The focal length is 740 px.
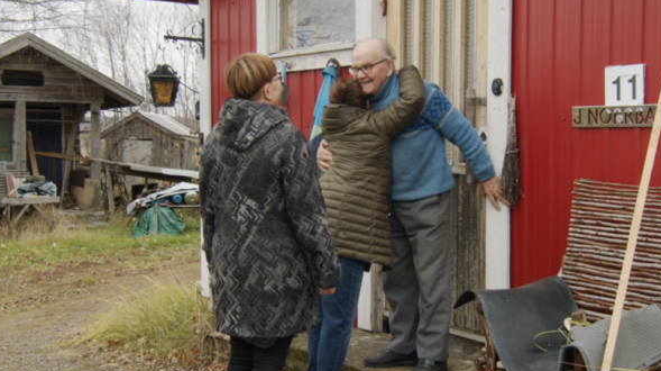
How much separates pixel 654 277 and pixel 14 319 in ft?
19.1

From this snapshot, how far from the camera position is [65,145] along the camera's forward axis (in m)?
15.6

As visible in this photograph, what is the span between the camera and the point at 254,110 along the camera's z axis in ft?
9.45

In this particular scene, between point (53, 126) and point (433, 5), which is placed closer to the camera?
point (433, 5)

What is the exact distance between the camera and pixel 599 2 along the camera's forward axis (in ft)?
11.3

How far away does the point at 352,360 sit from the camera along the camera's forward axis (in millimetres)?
4121

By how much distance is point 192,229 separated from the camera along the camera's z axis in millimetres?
12870

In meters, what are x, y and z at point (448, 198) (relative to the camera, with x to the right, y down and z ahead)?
(0.60, 0.07, 3.73)

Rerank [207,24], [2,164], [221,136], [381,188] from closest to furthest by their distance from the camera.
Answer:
[221,136] → [381,188] → [207,24] → [2,164]

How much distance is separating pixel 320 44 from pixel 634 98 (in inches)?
93.8

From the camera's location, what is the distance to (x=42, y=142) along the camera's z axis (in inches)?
614

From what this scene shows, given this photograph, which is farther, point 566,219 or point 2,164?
point 2,164

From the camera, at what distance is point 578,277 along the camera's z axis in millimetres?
3325

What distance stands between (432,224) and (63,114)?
44.0 ft

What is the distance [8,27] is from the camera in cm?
1966

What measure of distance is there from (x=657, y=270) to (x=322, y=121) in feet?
5.53

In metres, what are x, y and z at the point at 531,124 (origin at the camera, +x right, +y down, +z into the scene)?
(1.04, -0.32, 3.77)

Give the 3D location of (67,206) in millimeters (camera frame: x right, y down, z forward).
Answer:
(-5357, 422, 15164)

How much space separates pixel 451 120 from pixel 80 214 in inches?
462

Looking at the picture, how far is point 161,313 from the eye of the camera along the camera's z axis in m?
5.56

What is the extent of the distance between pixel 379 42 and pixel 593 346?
1731 mm

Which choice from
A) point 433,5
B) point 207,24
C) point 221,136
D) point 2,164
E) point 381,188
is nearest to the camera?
point 221,136

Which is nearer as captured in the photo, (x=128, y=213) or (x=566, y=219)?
(x=566, y=219)
